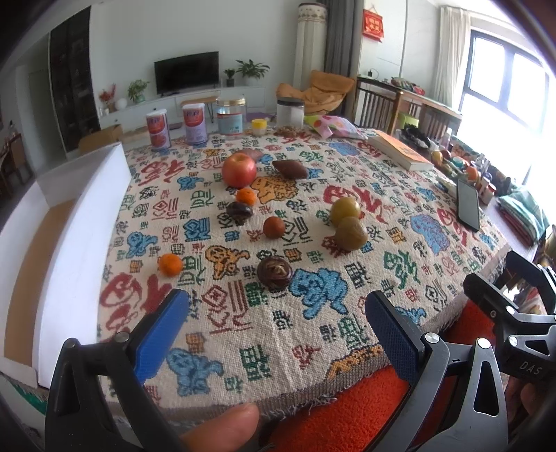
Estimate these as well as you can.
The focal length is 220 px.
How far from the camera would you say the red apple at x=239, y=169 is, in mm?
366 millimeters.
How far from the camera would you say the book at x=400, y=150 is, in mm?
531 millimeters.
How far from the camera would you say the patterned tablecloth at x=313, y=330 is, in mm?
212 millimeters.
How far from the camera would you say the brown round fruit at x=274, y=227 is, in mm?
292 millimeters.
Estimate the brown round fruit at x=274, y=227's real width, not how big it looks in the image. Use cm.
3.1 centimeters.
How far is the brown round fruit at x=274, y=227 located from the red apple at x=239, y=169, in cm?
14.1 centimeters.
